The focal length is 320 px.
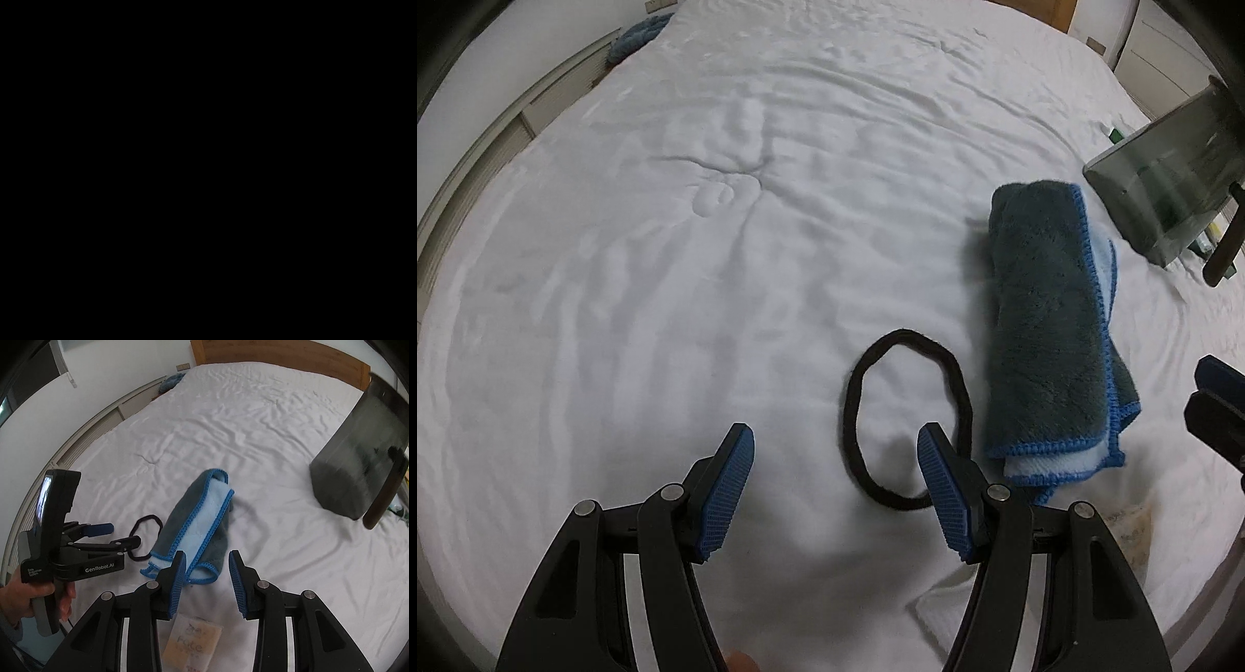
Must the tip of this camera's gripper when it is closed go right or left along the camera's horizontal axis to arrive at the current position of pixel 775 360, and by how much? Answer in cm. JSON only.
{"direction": "left", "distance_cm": 2.2}

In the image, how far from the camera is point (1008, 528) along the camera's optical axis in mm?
58

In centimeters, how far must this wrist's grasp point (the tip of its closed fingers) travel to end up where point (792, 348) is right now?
3.9

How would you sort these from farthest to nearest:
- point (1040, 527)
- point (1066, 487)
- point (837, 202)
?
point (837, 202) > point (1066, 487) > point (1040, 527)

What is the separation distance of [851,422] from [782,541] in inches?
2.25

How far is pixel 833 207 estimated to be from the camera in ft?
0.535

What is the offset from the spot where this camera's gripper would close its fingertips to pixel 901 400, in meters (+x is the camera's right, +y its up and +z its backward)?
(0.030, 0.013, 0.002)

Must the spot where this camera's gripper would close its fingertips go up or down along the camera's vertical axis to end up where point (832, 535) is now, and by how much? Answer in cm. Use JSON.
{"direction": "down", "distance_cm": 3.9}

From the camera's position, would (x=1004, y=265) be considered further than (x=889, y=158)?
No

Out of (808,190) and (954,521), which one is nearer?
(954,521)

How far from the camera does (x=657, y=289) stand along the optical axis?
14.3 centimetres

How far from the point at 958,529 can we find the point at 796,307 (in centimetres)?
10.9

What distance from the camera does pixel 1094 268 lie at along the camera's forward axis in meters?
0.098

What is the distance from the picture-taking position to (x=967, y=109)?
219 mm

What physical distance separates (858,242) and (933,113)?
17.8 centimetres

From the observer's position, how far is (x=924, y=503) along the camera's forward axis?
0.116 m

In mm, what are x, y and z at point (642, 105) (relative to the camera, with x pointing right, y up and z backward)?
(-206, 268, -226)

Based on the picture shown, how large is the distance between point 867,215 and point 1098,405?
0.471ft

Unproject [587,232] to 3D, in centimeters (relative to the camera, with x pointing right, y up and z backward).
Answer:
(-16.2, 7.8, -15.7)

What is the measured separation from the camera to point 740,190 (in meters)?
0.168

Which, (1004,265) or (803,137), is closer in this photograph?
(1004,265)

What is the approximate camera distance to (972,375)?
0.134 meters

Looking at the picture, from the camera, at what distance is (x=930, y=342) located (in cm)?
13.8

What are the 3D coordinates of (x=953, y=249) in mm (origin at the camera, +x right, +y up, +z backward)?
(67, 54, -157)

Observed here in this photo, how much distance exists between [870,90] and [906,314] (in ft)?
0.778

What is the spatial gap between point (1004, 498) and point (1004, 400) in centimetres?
5.7

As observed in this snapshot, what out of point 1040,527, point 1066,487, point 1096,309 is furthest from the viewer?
point 1066,487
